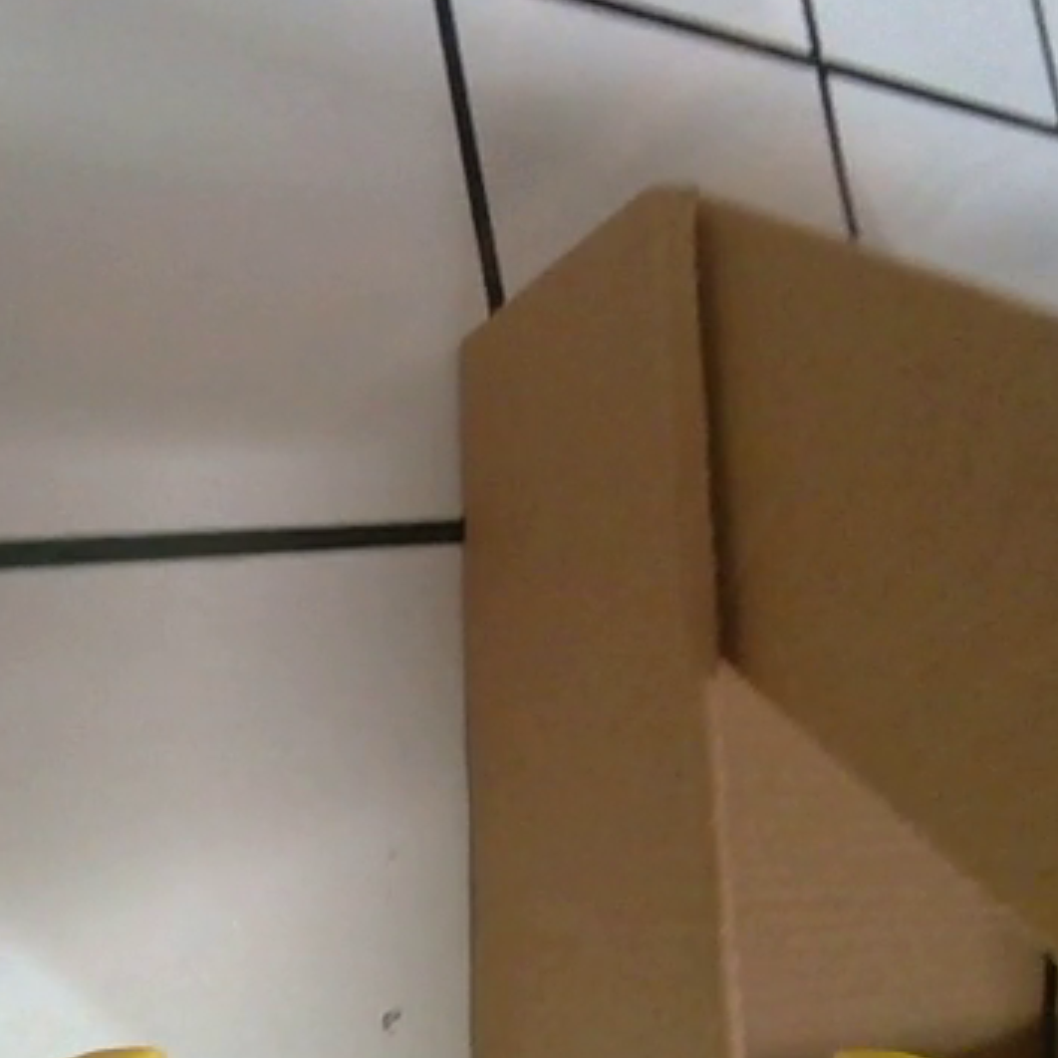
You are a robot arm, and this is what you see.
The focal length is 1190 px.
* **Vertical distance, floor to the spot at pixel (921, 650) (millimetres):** 72
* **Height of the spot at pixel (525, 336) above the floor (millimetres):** 19
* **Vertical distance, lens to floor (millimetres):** 150
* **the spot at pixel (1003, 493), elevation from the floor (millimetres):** 84
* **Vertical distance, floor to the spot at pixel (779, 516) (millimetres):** 56
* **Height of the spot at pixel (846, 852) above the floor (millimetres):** 0
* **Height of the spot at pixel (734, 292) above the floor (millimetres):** 55
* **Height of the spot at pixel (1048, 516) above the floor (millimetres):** 88
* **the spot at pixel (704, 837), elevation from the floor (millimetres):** 49
